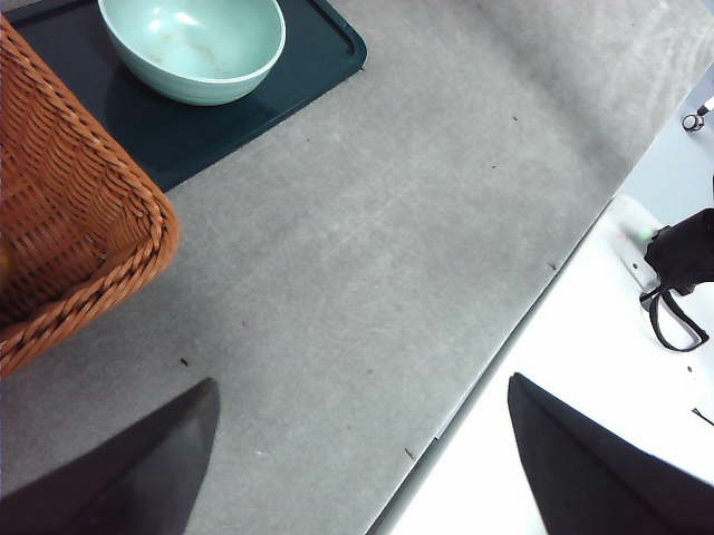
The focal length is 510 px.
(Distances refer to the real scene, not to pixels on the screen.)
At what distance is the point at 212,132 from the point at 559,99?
378mm

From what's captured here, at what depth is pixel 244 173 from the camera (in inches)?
14.80

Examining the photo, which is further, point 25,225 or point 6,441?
point 25,225

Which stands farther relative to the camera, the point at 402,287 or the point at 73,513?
the point at 402,287

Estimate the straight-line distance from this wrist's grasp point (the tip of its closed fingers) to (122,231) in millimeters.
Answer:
222

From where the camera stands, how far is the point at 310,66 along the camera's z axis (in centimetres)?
43.5

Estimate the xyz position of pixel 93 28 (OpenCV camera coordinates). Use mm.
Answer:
(-199, -176, 371)

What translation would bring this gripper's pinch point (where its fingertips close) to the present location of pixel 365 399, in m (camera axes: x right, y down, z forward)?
(-0.001, 0.060, 0.222)

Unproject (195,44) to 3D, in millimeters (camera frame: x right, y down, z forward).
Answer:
(-133, -176, 399)

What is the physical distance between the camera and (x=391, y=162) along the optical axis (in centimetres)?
43.1

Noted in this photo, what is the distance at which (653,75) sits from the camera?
64.6cm

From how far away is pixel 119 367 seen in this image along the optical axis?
0.974 ft

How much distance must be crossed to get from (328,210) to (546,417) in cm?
30.8

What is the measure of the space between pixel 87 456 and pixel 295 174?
1.059 feet

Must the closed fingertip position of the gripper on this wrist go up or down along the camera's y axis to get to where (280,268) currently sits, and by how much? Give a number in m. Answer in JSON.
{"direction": "up", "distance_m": 0.030}

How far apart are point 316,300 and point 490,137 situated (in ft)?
0.826

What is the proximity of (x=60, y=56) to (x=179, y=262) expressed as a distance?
0.170 metres

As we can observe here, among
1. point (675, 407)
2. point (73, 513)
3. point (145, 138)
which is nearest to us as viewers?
point (73, 513)

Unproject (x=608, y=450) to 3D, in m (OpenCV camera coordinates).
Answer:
(0.040, 0.030, 0.085)

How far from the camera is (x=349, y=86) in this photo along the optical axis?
0.447 metres

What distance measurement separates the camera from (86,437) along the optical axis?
0.278 m

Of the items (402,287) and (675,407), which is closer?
(402,287)

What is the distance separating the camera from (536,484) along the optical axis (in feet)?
0.347

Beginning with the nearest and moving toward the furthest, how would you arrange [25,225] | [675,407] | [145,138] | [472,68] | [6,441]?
[6,441] → [25,225] → [145,138] → [675,407] → [472,68]

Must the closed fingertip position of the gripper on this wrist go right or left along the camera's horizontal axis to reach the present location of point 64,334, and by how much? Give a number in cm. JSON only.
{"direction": "left", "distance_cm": 14.4}

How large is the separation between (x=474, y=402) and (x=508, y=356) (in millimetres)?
51

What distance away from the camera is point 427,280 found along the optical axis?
15.76 inches
